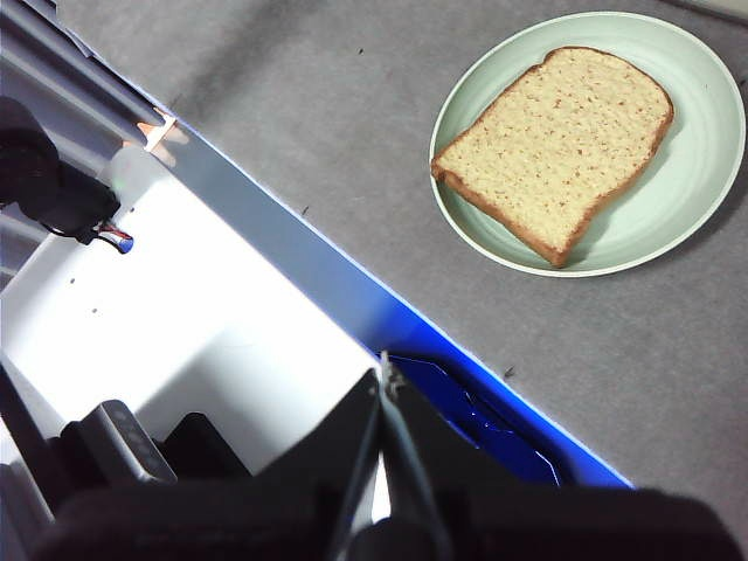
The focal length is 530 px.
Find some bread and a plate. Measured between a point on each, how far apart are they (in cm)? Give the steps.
Bread: pixel (569, 134), depth ≈ 35.8 cm
Plate: pixel (686, 180), depth ≈ 34.2 cm
Difference in the image plane ≈ 7.7 cm
Depth difference = 35.8 − 34.2 = 1.6 cm
Distance = √(difference in the image plane² + depth difference²) = √(7.7² + 1.6²) = 7.9 cm
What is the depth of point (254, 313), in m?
0.44
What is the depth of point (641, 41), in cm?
36.8
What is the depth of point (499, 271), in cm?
37.5
